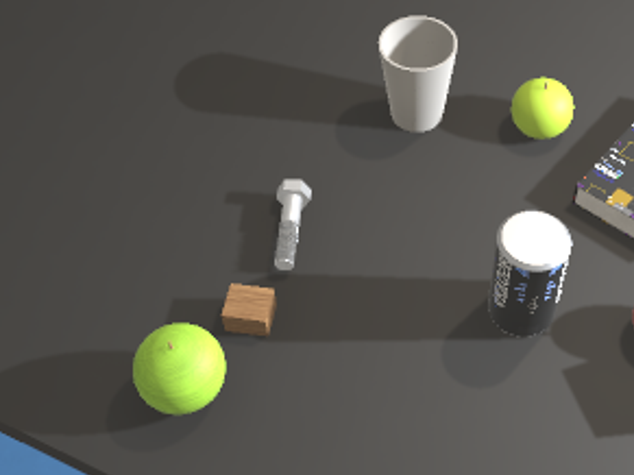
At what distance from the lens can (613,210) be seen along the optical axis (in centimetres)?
97.8

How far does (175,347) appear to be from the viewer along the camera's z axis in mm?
863

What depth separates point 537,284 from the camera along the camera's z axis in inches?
33.36

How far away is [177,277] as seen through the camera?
997mm

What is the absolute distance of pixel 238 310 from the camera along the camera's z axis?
93.6cm

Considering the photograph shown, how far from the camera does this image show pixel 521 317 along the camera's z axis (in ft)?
2.933

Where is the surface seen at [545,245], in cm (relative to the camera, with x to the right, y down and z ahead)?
(20.1, 0.7, 84.1)

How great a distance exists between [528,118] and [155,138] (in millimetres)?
416

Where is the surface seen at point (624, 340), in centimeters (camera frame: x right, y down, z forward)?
(29.5, 10.0, 91.6)

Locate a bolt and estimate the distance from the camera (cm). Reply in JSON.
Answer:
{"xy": [290, 221], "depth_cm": 99.8}

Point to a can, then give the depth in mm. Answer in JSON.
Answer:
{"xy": [528, 273], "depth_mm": 835}

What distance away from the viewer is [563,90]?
103.3 cm

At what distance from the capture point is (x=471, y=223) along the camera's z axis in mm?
1010

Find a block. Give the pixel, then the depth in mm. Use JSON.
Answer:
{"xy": [249, 310], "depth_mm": 935}
